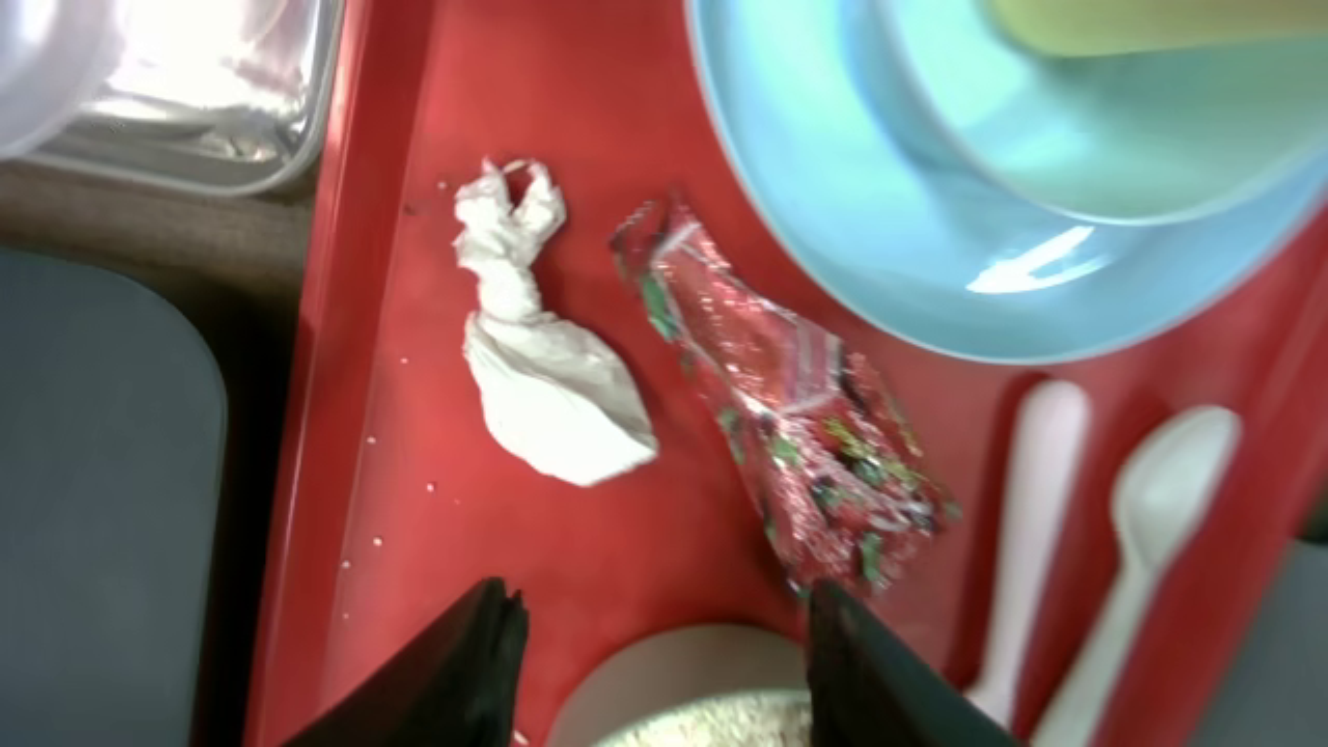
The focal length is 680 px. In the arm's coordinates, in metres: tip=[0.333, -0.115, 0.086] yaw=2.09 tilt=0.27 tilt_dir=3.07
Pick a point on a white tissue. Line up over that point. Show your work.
White tissue: pixel (565, 411)
Where the gripper would land: (619, 456)
Offset right in the picture ≈ -0.012 m
Offset up in the picture ≈ 0.011 m
Picture right, in the arm's axes = (cos(yaw), sin(yaw)) = (cos(2.09), sin(2.09)) = (-0.496, 0.868)
Picture up, in the arm's axes = (-sin(yaw), cos(yaw)) = (-0.868, -0.496)
Move = offset right × picture right + offset up × picture up = -0.012 × (-0.496, 0.868) + 0.011 × (-0.868, -0.496) = (-0.004, -0.016) m
Target = tip + move = (0.333, -0.115) + (-0.004, -0.016) = (0.329, -0.131) m
Distance to move = √((-0.004)² + (-0.016)²) = 0.016 m
Lined up before moving (within 0.02 m)? 0.016 < 0.02, so yes
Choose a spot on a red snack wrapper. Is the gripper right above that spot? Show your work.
Red snack wrapper: pixel (855, 507)
Where the gripper would land: (619, 456)
Offset right in the picture ≈ 0.072 m
Offset up in the picture ≈ -0.030 m
Picture right, in the arm's axes = (cos(yaw), sin(yaw)) = (cos(2.09), sin(2.09)) = (-0.496, 0.868)
Picture up, in the arm's axes = (-sin(yaw), cos(yaw)) = (-0.868, -0.496)
Move = offset right × picture right + offset up × picture up = 0.072 × (-0.496, 0.868) + (-0.030) × (-0.868, -0.496) = (-0.010, 0.077) m
Target = tip + move = (0.333, -0.115) + (-0.010, 0.077) = (0.323, -0.038) m
Distance to move = √((-0.010)² + 0.077²) = 0.078 m
Lined up (within 0.02 m)? 0.078 ≥ 0.02, so no
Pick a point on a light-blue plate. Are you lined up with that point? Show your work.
Light-blue plate: pixel (999, 281)
Where the gripper would land: (619, 456)
Offset right in the picture ≈ 0.108 m
Offset up in the picture ≈ 0.037 m
Picture right, in the arm's axes = (cos(yaw), sin(yaw)) = (cos(2.09), sin(2.09)) = (-0.496, 0.868)
Picture up, in the arm's axes = (-sin(yaw), cos(yaw)) = (-0.868, -0.496)
Move = offset right × picture right + offset up × picture up = 0.108 × (-0.496, 0.868) + 0.037 × (-0.868, -0.496) = (-0.086, 0.075) m
Target = tip + move = (0.333, -0.115) + (-0.086, 0.075) = (0.247, -0.040) m
Distance to move = √((-0.086)² + 0.075²) = 0.114 m
Lined up (within 0.02 m)? 0.114 ≥ 0.02, so no
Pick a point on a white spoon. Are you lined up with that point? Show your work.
White spoon: pixel (1177, 463)
Where the gripper would land: (619, 456)
Offset right in the picture ≈ 0.177 m
Offset up in the picture ≈ -0.019 m
Picture right, in the arm's axes = (cos(yaw), sin(yaw)) = (cos(2.09), sin(2.09)) = (-0.496, 0.868)
Picture up, in the arm's axes = (-sin(yaw), cos(yaw)) = (-0.868, -0.496)
Move = offset right × picture right + offset up × picture up = 0.177 × (-0.496, 0.868) + (-0.019) × (-0.868, -0.496) = (-0.071, 0.163) m
Target = tip + move = (0.333, -0.115) + (-0.071, 0.163) = (0.262, 0.048) m
Distance to move = √((-0.071)² + 0.163²) = 0.178 m
Lined up (within 0.02 m)? 0.178 ≥ 0.02, so no
